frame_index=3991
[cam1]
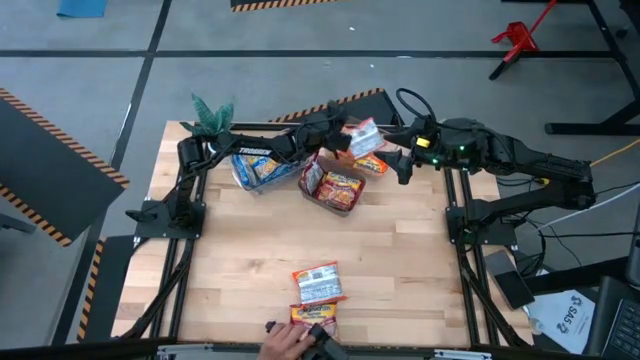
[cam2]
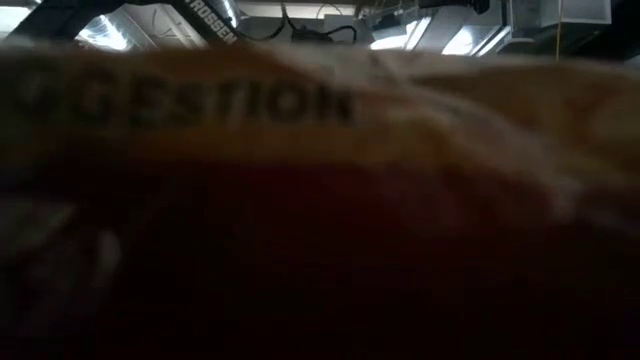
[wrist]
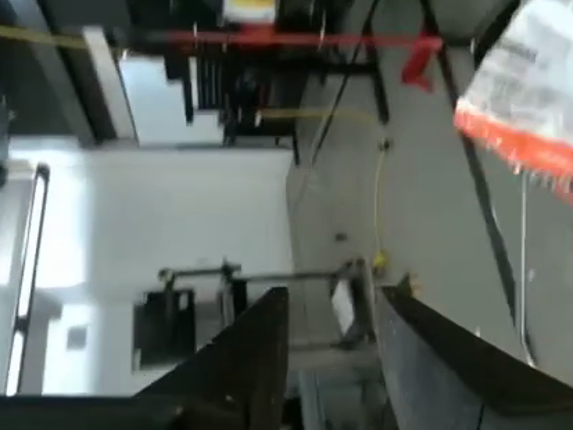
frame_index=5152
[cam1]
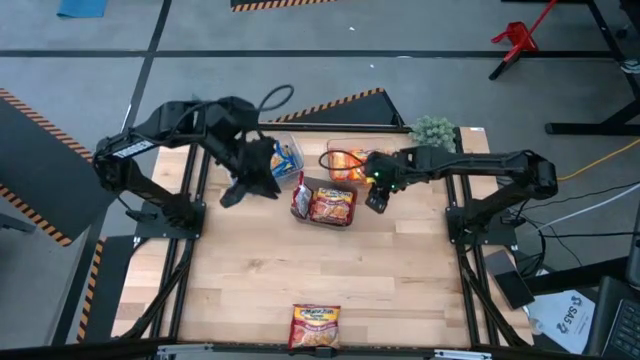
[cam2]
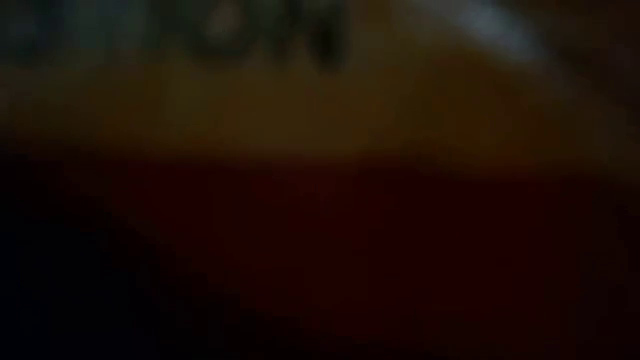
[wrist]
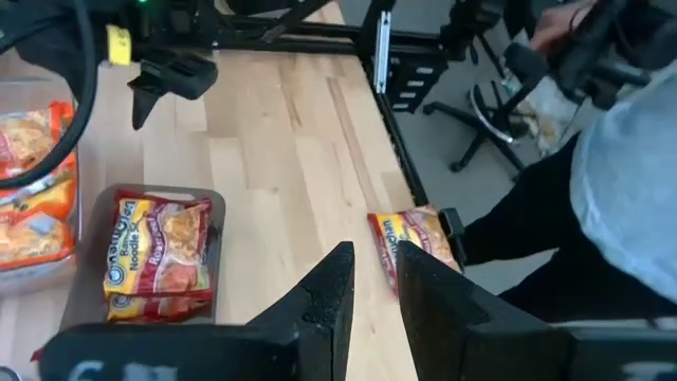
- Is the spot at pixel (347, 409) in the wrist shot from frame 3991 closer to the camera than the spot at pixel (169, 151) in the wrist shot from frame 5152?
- No
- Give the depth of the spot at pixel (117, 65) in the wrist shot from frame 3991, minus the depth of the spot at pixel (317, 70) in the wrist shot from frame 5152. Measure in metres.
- 2.91m
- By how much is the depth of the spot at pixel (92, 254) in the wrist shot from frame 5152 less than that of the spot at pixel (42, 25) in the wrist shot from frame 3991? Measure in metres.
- 2.82m
